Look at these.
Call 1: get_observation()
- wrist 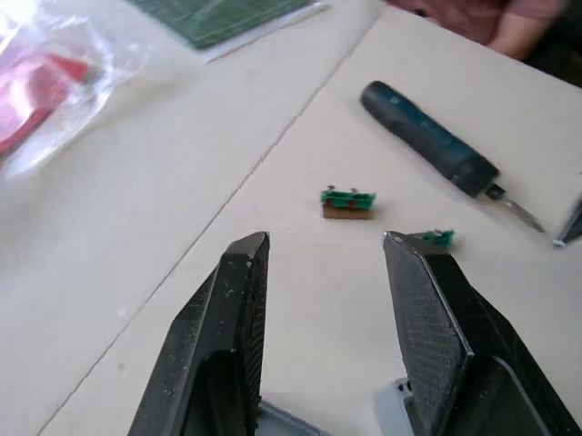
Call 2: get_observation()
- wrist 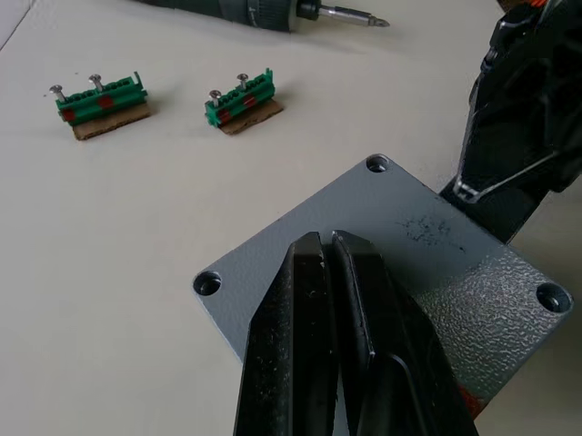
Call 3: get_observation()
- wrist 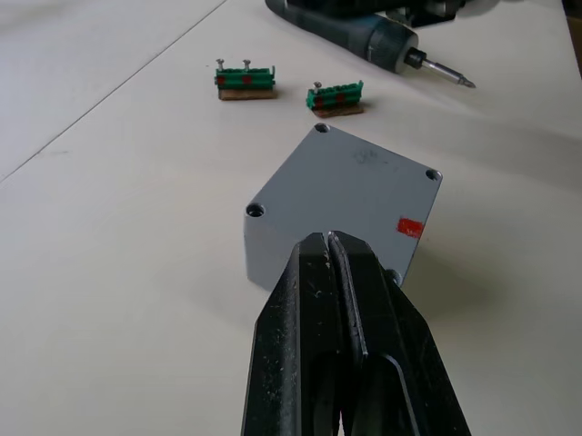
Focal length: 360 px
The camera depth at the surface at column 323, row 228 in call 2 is 11.3 cm.
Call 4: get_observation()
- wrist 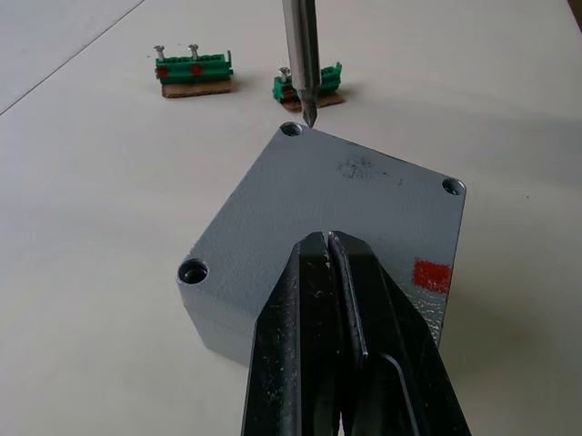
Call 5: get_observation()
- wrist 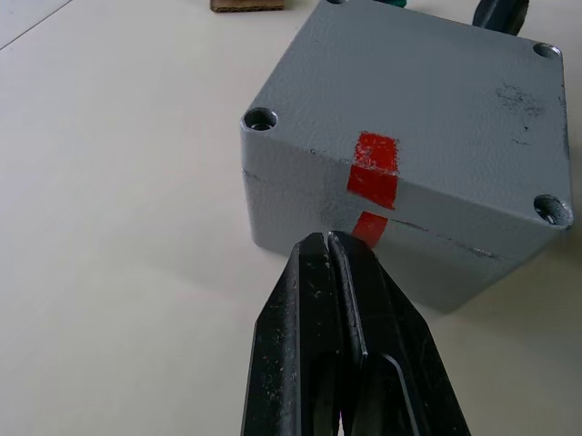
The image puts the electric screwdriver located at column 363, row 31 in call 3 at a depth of 31.2 cm.
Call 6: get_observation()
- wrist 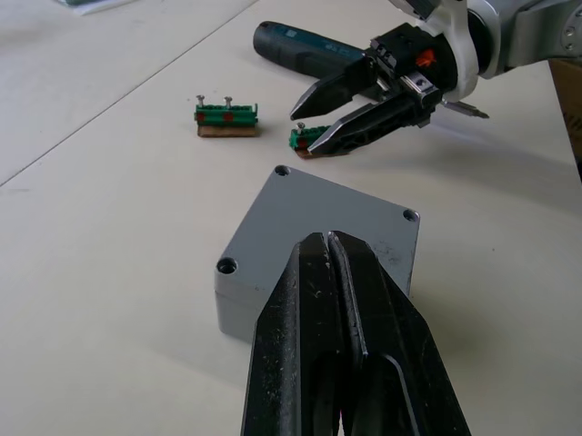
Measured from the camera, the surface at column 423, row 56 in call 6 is 23.0 cm away.
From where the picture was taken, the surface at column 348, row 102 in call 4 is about 23.5 cm away.
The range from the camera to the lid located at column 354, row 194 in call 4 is 12.0 cm.
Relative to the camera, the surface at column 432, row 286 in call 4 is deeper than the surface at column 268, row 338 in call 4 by 3.8 cm.
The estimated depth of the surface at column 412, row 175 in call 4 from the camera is 12.5 cm.
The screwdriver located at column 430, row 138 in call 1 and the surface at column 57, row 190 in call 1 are 34.6 cm apart.
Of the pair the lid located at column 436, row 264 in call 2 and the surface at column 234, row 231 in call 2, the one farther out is the surface at column 234, row 231 in call 2.
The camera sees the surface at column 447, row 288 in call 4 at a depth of 10.0 cm.
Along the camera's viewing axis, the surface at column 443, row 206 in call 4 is 11.9 cm out.
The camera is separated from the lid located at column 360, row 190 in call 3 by 16.4 cm.
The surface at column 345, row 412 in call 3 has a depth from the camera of 6.4 cm.
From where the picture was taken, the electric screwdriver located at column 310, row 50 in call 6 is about 32.4 cm away.
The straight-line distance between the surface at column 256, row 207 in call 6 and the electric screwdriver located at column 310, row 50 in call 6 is 21.9 cm.
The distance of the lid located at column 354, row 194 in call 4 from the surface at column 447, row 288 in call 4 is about 4.1 cm.
